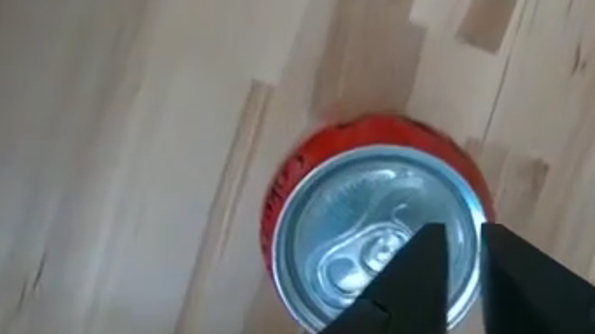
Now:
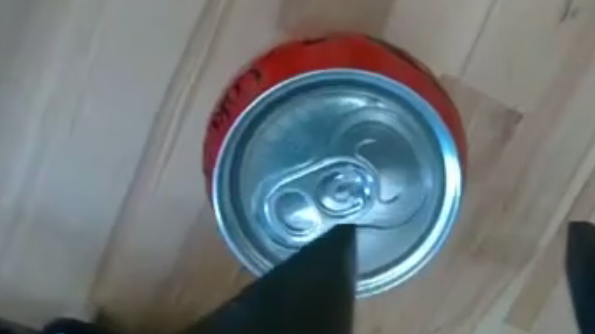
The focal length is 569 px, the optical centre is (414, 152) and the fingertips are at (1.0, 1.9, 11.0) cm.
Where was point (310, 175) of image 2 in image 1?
[355, 242]
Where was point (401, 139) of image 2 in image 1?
[431, 201]
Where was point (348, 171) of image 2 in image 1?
[388, 234]
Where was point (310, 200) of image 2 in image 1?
[357, 263]
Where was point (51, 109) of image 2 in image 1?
[119, 209]
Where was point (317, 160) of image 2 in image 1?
[360, 227]
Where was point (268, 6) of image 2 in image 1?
[302, 95]
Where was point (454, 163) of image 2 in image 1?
[481, 218]
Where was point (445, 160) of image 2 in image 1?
[473, 216]
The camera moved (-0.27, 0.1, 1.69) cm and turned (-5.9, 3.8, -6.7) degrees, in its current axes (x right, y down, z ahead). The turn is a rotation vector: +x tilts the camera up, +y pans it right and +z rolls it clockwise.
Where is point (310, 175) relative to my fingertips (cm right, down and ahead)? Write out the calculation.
Match in image 1: (355, 242)
Lens distortion: small
Without the rotation = (355, 242) rotated by (5.9, -3.8, 6.7) degrees = (311, 174)
Shift in x = 311 - 310 = 1 px, too small to triangulate
Depth by eye ≈ 12.2 cm
Right of the camera = (x - centre x) × depth / focal length = (310 - 414) × 12.2 / 569 = -2.2 cm
Down from the camera = (y - centre y) × depth / focal length = (175 - 152) × 12.2 / 569 = 0.5 cm
Offset = (right, down, depth) - fingertips = (-2.2, 0.5, 12.2) - (1.0, 1.9, 11.0) = (-3.2, -1.4, 1.2) cm
If I closed now, would that point be between the fingertips? no
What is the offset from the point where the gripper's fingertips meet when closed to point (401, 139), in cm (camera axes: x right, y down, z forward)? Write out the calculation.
Match in image 1: (431, 201)
Lens distortion: small
Without the rotation = (431, 201) rotated by (5.9, -3.8, 6.7) degrees = (391, 142)
Shift in x = 391 - 401 = -10 px
Pixels from centre = 391 - 414 = -23 px
Depth = (focal length × move right - pixels from centre × move ahead) / shift = (569 × (-0.27) - (-23) × 1.69) / (-10) = (-153.63 - (-38.87)) / (-10) = -114.76 / (-10) = 11.5 cm
Right of the camera = (x - centre x) × depth / focal length = (401 - 414) × 11.5 / 569 = -0.3 cm
Down from the camera = (y - centre y) × depth / focal length = (139 - 152) × 11.5 / 569 = -0.3 cm
Offset = (right, down, depth) - fingertips = (-0.3, -0.3, 11.5) - (1.0, 1.9, 11.0) = (-1.3, -2.2, 0.5) cm
If I closed now, would that point be between the fingertips? no
